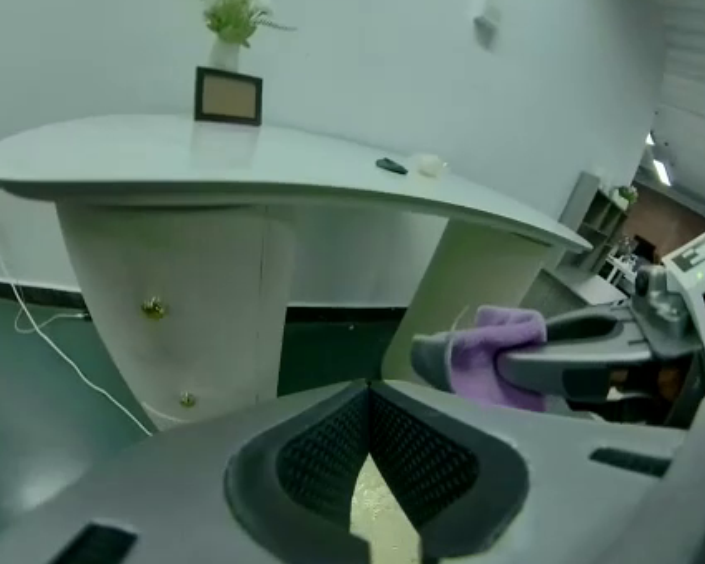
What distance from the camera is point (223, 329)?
33.2cm

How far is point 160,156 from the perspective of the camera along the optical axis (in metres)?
0.168

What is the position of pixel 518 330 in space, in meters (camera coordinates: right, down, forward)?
(0.110, 0.034, 0.148)

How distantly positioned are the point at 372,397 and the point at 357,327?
106.1cm

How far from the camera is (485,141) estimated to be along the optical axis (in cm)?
80.7

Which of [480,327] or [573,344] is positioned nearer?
[573,344]

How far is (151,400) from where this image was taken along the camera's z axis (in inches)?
15.39

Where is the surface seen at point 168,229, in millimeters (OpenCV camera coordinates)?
(-180, -49, 211)

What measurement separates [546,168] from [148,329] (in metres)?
1.500

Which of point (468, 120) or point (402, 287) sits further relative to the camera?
point (402, 287)

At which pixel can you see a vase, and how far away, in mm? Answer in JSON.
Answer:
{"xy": [224, 55], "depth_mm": 376}

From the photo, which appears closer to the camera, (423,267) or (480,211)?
(480,211)

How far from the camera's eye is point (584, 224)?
3.740ft

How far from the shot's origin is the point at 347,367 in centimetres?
96.5

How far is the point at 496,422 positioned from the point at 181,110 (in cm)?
84.8

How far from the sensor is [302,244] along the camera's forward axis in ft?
2.872

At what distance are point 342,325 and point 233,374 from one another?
0.747m

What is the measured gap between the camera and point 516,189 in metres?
0.981
